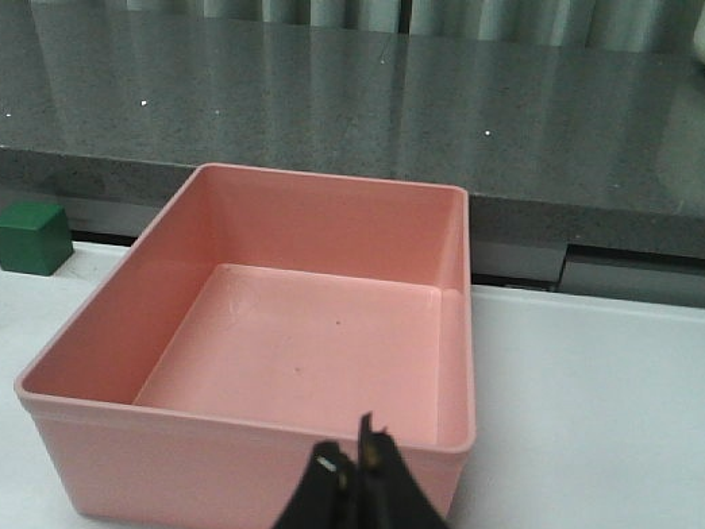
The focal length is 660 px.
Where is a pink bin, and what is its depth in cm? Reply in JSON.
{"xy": [254, 437], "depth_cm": 33.4}
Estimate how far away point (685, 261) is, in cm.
61.8
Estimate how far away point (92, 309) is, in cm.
41.3
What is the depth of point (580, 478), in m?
0.445
